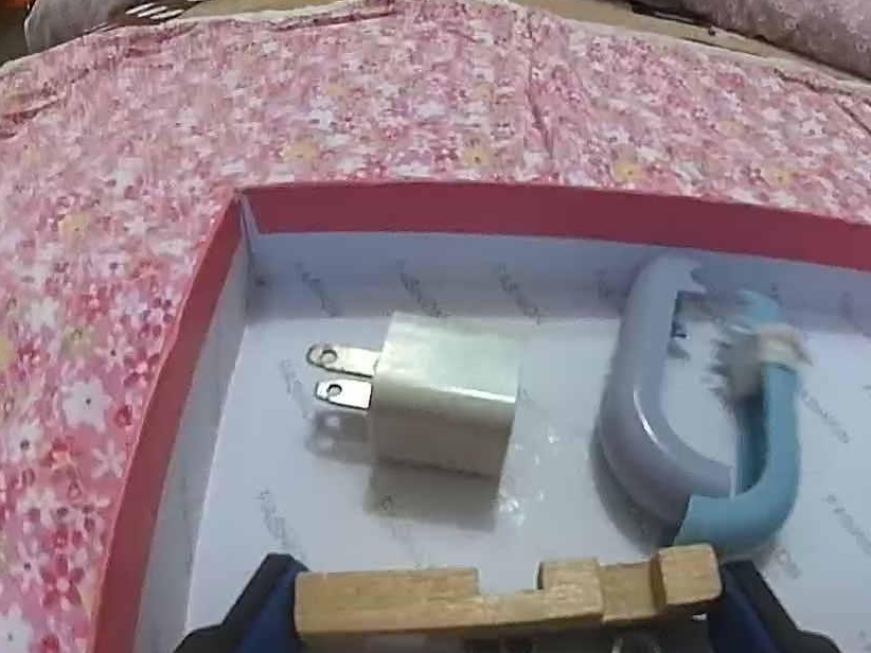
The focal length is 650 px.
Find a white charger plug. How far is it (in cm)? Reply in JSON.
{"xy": [440, 391], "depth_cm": 12.3}
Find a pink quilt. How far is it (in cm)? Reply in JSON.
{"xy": [4, 271], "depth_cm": 15.9}
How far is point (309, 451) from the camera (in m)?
0.14
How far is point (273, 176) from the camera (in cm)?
21.3
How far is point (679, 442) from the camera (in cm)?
13.0
